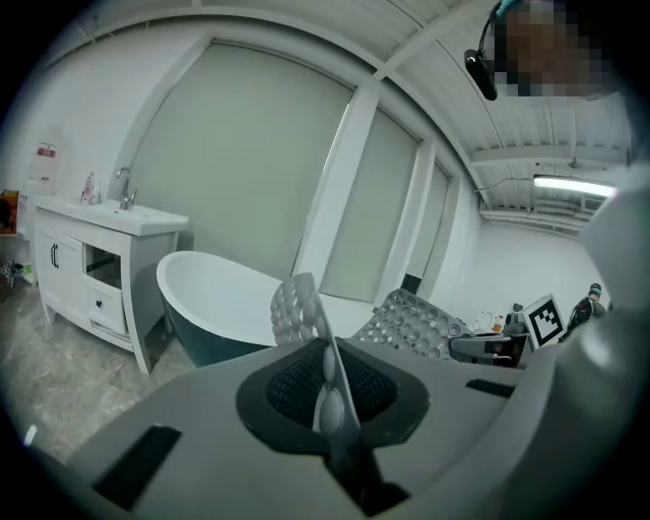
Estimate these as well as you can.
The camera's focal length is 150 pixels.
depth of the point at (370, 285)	161.0 centimeters
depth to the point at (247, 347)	35.1 centimeters
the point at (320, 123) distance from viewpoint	102.6 centimeters
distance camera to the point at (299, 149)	102.8 centimeters
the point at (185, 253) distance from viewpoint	58.3 centimeters
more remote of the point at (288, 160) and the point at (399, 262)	the point at (399, 262)
